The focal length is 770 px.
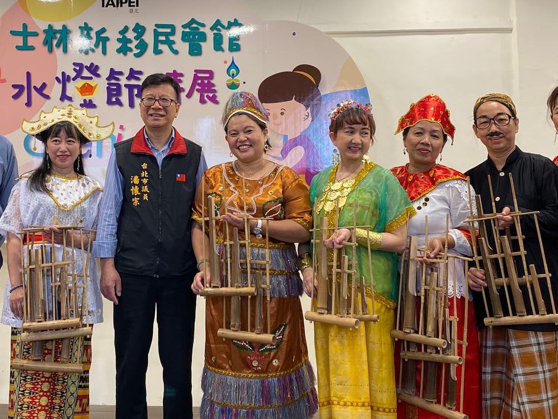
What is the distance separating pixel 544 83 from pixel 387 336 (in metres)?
2.76

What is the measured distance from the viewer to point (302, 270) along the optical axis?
10.5 feet

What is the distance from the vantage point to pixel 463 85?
5.21 metres

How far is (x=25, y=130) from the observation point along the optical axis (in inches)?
123

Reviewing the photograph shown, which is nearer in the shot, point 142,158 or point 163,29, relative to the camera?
point 142,158

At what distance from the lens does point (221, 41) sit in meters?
4.99

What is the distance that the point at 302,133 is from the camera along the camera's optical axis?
16.3 feet

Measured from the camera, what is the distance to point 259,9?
5093mm

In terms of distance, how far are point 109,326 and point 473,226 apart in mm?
2714

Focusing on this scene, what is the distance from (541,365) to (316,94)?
2.47m

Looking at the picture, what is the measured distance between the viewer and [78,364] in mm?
3038

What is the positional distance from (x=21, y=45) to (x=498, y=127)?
321cm

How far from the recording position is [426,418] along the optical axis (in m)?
3.09

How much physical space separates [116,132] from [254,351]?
89.2 inches

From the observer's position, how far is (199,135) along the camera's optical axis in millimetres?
4953

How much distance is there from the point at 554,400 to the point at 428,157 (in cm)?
100

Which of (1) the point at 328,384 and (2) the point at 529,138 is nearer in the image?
(1) the point at 328,384

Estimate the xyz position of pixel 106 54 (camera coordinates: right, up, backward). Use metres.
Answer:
(-1.13, 1.01, -4.93)

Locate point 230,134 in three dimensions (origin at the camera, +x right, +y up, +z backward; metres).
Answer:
(-0.20, 0.31, -3.12)

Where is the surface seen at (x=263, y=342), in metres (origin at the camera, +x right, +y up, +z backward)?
(-0.06, -0.49, -2.92)
